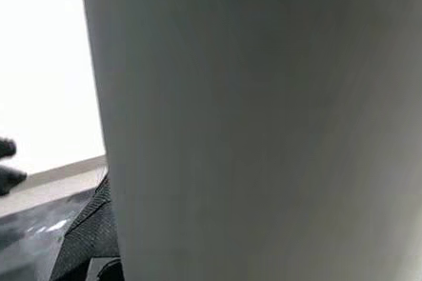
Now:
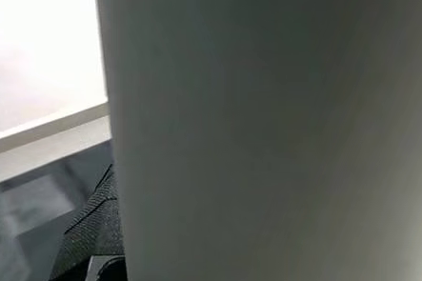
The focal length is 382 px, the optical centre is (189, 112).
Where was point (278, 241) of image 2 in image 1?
out of view
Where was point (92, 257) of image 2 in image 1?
on the gripper
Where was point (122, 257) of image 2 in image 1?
on the gripper
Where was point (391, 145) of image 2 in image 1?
out of view
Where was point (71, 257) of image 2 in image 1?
on the gripper
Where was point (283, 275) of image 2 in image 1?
out of view
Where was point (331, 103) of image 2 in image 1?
out of view
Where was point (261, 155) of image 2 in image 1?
out of view
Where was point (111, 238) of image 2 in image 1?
on the gripper
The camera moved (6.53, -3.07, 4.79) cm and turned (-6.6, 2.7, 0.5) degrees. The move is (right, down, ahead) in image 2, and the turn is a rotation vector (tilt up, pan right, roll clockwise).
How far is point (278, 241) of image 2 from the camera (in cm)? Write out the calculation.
Match in image 1: out of view, so can't triangulate
Depth by eye ≈ 5.0 cm
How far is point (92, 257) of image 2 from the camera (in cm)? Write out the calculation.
Match in image 1: it moves with the camera, so can't triangulate
Depth by eye ≈ 6.4 cm
